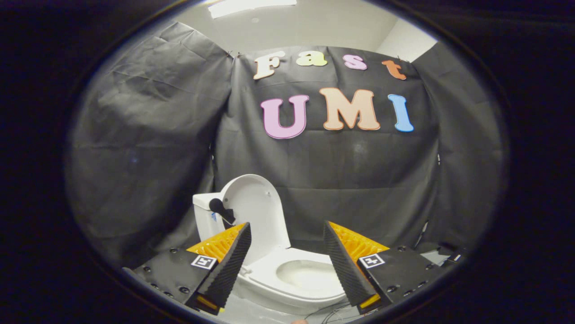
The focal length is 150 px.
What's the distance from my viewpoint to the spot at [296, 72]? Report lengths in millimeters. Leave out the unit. 826
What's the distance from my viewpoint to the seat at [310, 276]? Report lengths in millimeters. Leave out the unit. 428
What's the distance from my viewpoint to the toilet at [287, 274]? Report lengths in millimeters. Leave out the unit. 439
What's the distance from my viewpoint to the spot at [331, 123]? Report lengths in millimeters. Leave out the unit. 790
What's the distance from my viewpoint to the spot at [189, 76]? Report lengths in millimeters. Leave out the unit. 545
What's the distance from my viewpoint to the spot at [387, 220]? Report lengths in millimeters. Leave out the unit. 712
